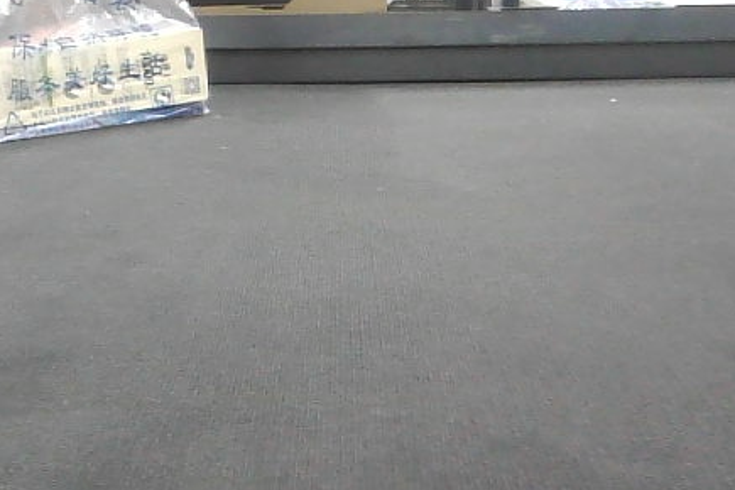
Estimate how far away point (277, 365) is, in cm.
38.2
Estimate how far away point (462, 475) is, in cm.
30.6
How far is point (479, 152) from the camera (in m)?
0.70
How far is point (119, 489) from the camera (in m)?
0.30
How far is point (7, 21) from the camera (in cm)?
74.3
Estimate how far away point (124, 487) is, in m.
0.30
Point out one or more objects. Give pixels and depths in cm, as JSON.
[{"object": "clear plastic bag with box", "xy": [49, 39], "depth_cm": 76.7}]
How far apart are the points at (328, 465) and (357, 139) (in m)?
0.48
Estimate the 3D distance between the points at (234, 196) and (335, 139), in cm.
16.8
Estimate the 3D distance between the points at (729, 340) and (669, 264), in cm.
10.1
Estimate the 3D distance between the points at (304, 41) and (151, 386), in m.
0.70
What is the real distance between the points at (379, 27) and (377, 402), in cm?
70.9
